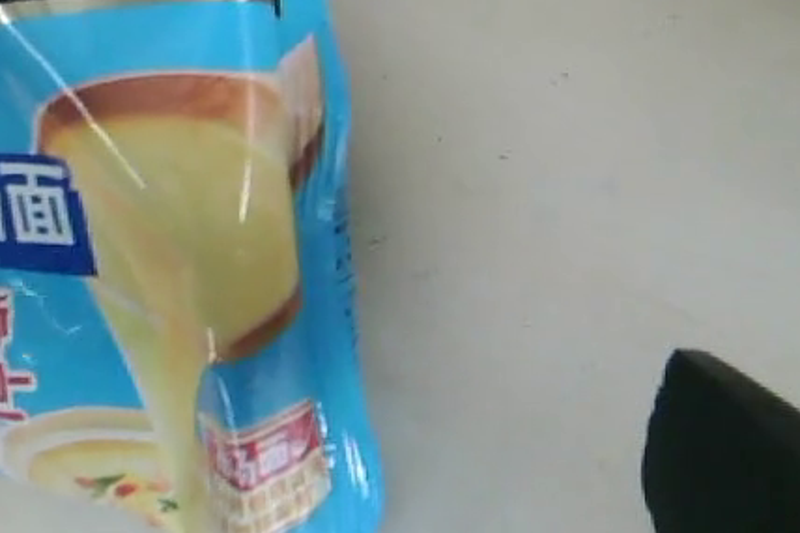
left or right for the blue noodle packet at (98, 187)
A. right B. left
B

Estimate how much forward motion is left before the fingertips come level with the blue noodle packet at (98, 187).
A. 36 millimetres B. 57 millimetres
A

